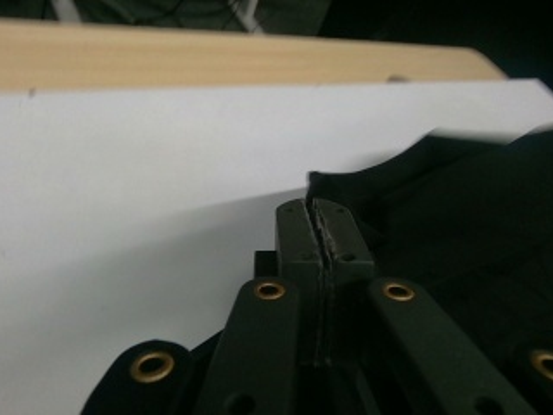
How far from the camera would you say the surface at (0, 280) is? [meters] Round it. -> Approx. 0.14m.
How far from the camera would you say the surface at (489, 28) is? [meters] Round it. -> Approx. 1.09m.
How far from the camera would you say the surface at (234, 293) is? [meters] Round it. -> Approx. 0.17m.
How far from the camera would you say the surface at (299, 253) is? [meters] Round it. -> Approx. 0.09m.
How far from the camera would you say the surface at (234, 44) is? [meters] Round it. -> Approx. 0.34m.
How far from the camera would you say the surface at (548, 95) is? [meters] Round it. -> Approx. 0.49m.
